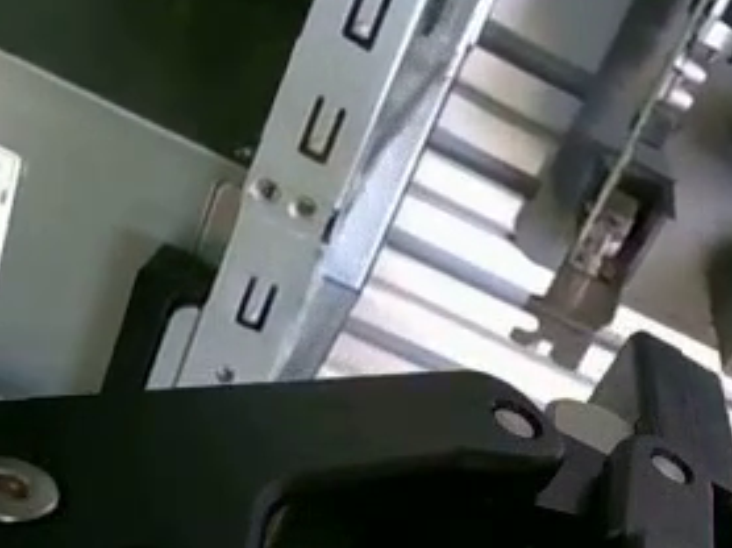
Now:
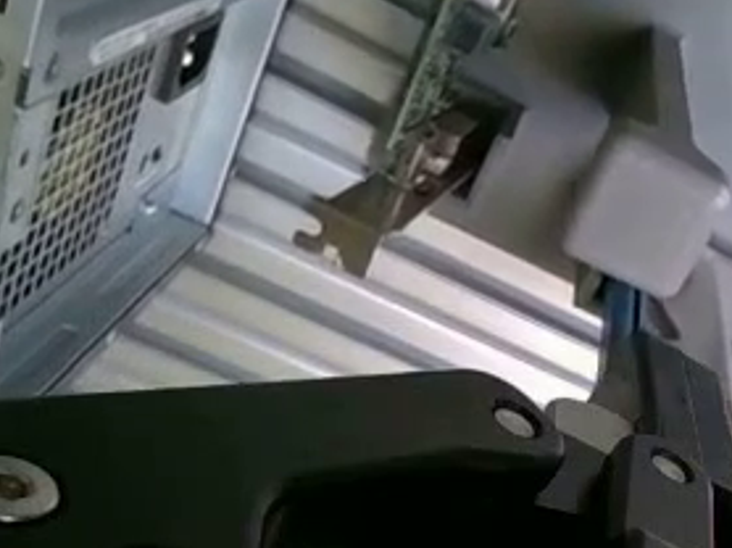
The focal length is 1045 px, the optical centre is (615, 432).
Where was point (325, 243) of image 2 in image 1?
[540, 339]
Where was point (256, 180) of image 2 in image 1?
[407, 247]
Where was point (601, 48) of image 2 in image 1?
out of view
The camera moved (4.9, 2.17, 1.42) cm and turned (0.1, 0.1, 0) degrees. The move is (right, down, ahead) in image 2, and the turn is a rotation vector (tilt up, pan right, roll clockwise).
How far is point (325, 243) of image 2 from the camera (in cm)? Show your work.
Match in image 1: (540, 339)
Lens distortion: small
With the camera's turn undone = (540, 339) rotated by (-0.1, -0.1, 0) degrees = (538, 341)
Parallax in x = 538 - 325 = 213 px
Pixels from centre = 538 - 615 = -77 px
Depth = (focal length * move right - pixels from centre * move ahead) / parallax = (1045 * 4.9 - (-77) * 1.42) / 213 = (5120.5 - (-109.34)) / 213 = 5229.84 / 213 = 24.6 cm
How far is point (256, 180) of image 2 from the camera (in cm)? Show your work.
Match in image 1: (407, 247)
Lens distortion: small
With the camera's turn undone = (407, 247) rotated by (-0.1, -0.1, 0) degrees = (405, 249)
Parallax in x = 405 - 256 = 149 px
Pixels from centre = 405 - 615 = -210 px
Depth = (focal length * move right - pixels from centre * move ahead) / parallax = (1045 * 4.9 - (-210) * 1.42) / 149 = (5120.5 - (-298.2)) / 149 = 5418.7 / 149 = 36.4 cm
